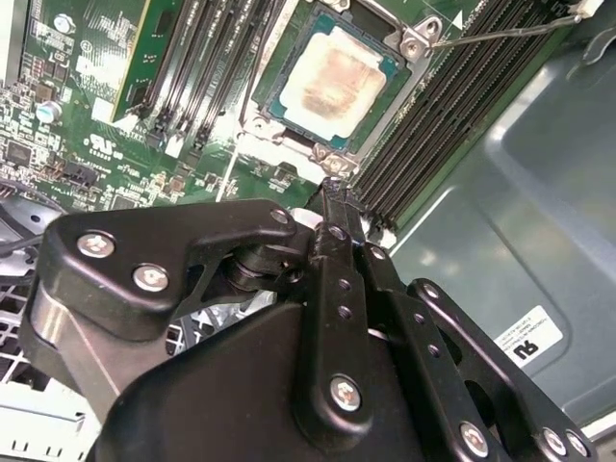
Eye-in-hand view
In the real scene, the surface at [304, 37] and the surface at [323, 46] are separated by 1.0 centimeters, point to point.
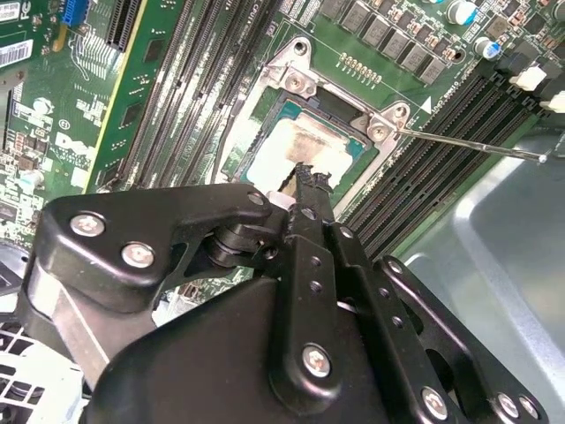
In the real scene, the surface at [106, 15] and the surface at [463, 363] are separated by 17.9 centimeters, point to point.
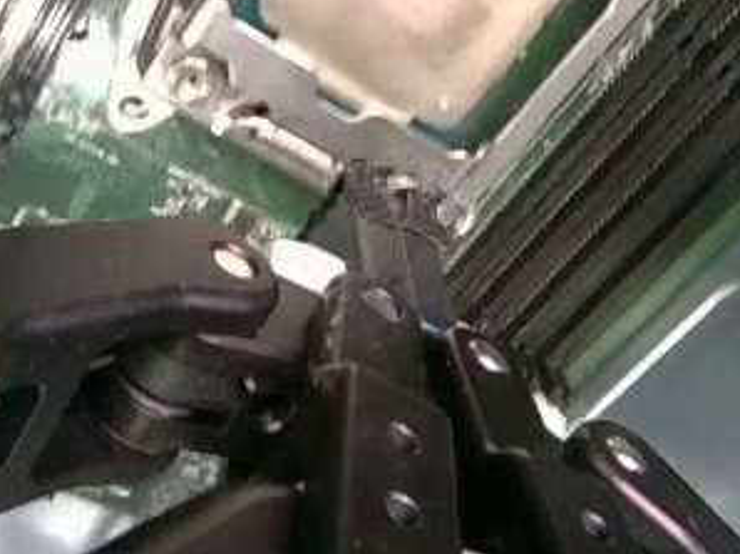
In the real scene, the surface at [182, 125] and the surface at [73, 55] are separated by 2.3 centimeters, point to point.
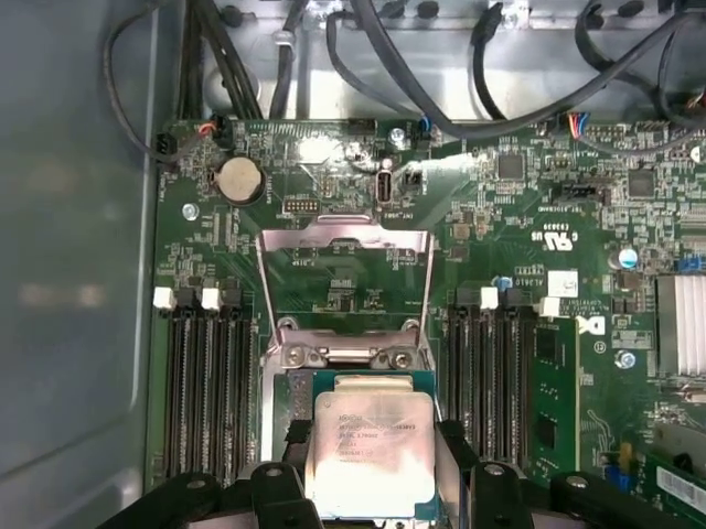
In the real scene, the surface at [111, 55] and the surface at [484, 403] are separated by 20.8 centimeters, point to point.
